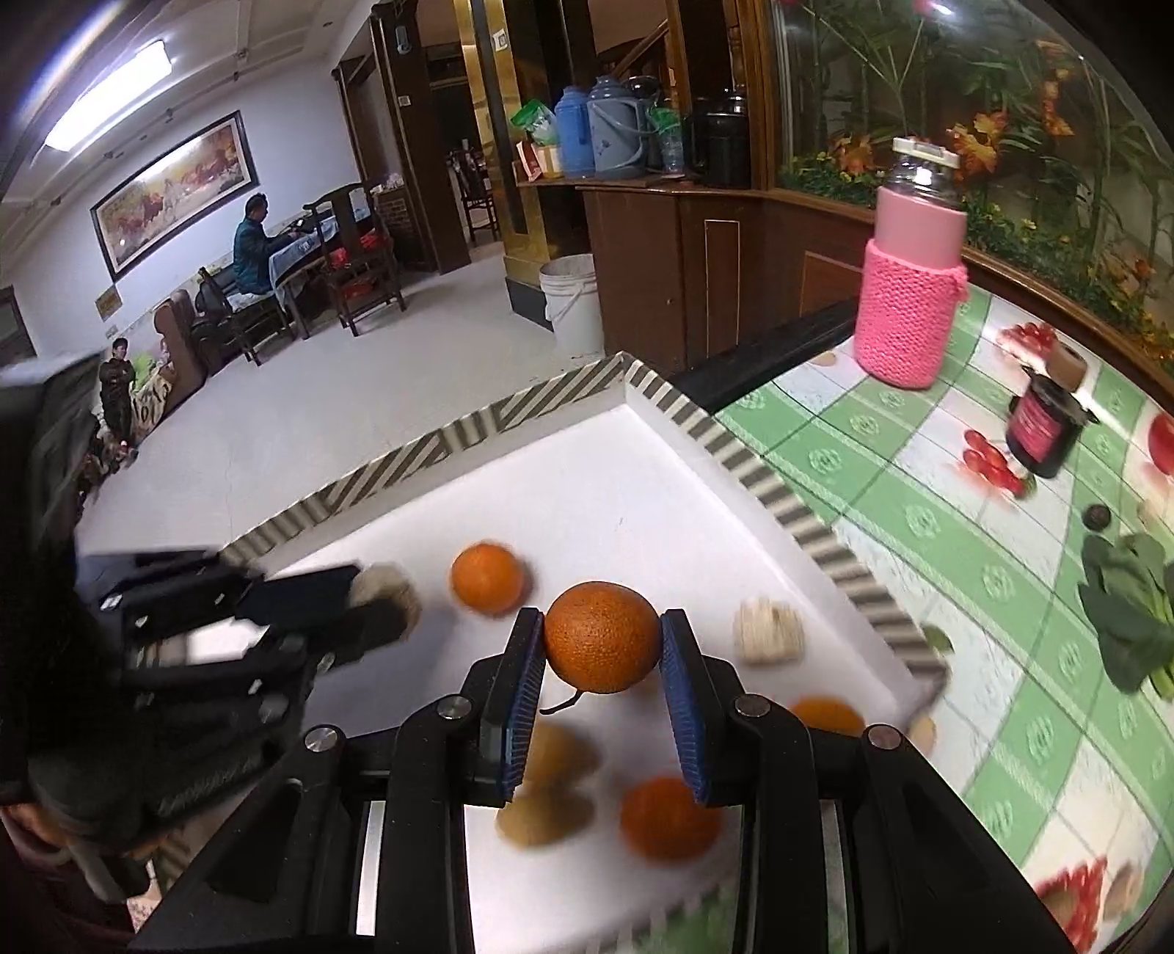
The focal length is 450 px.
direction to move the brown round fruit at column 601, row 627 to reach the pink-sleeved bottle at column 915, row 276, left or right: right
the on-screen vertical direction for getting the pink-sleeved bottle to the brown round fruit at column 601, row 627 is down
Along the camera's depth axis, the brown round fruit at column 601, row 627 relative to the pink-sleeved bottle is closer.
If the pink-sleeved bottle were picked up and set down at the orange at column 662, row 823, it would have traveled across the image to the left.
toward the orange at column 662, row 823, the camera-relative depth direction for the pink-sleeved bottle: closer
